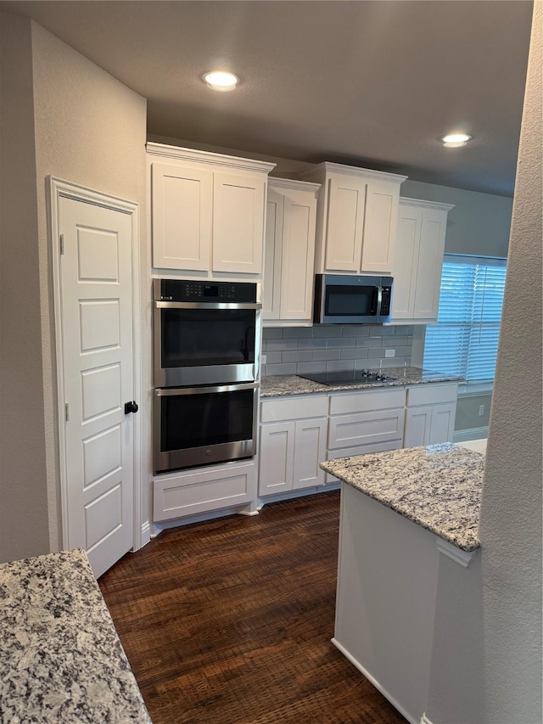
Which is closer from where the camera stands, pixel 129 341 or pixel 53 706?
pixel 53 706

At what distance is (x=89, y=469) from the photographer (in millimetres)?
2498

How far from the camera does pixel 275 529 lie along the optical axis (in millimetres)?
3361

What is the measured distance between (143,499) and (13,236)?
1722mm

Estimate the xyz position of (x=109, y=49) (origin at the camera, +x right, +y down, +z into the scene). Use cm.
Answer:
(-72, -138, 217)

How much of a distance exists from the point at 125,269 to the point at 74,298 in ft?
1.54

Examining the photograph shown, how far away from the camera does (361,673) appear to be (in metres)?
2.07

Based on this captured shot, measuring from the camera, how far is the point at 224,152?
373 cm

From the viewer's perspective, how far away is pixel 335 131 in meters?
3.17

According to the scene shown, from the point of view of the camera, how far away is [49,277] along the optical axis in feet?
7.02

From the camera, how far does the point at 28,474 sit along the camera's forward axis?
2.23 metres

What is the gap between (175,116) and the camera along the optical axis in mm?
3049

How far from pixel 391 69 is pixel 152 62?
1103 millimetres

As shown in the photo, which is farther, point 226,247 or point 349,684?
point 226,247

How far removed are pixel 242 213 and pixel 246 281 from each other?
0.43 m

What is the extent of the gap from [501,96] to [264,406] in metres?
2.29

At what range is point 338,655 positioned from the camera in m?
2.18

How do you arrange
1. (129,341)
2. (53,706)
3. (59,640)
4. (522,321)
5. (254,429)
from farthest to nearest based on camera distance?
1. (254,429)
2. (129,341)
3. (522,321)
4. (59,640)
5. (53,706)

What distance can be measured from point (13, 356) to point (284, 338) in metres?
2.34

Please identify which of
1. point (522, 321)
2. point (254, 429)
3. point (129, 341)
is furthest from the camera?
point (254, 429)

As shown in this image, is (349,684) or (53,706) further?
(349,684)

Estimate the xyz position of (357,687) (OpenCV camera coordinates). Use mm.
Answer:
(352, 1328, 2008)

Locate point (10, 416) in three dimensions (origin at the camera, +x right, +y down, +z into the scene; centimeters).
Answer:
(-116, 24, 219)
